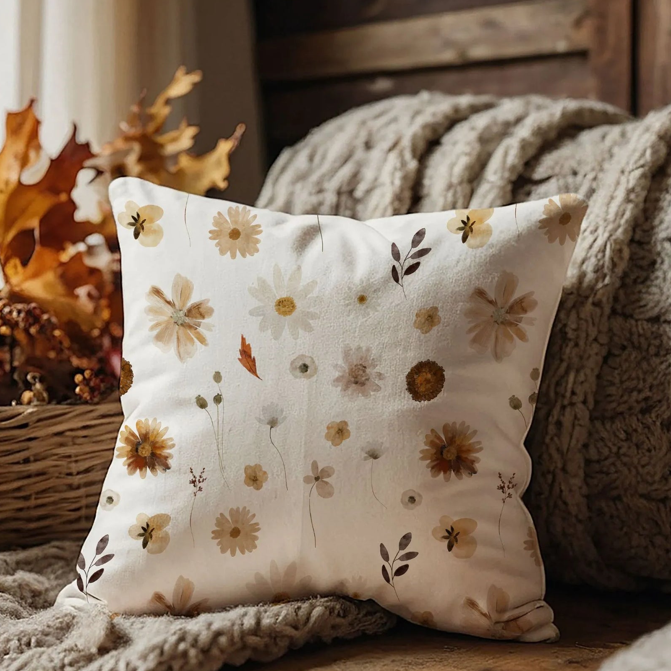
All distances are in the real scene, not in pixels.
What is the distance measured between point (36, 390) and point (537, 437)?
501mm

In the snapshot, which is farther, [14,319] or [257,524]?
[14,319]

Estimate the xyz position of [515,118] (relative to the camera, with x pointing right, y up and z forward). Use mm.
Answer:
(208, 251, 1022)

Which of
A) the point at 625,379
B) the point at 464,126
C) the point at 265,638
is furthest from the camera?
the point at 464,126

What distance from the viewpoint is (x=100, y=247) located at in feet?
3.37

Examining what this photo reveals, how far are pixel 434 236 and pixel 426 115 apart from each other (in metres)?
0.37

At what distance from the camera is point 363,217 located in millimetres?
1021

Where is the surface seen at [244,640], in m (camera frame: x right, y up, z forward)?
(-0.07, -0.23, 0.67)

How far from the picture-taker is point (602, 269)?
2.68ft

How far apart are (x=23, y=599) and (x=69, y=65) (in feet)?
2.94

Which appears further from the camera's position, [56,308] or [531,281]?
[56,308]

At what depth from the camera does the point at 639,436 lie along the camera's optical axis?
80 centimetres

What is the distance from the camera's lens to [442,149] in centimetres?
102

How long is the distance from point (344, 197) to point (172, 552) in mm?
504

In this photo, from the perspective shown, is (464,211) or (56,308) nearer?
(464,211)

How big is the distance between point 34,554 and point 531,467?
49cm

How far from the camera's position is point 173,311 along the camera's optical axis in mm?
753

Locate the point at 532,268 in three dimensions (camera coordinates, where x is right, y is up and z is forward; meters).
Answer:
(0.16, 0.06, 0.73)

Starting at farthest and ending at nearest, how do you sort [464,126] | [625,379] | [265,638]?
1. [464,126]
2. [625,379]
3. [265,638]

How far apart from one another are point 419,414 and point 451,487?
6 centimetres

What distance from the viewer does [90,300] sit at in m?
0.96

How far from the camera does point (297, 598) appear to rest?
0.73 metres

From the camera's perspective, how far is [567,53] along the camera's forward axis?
1.47 m
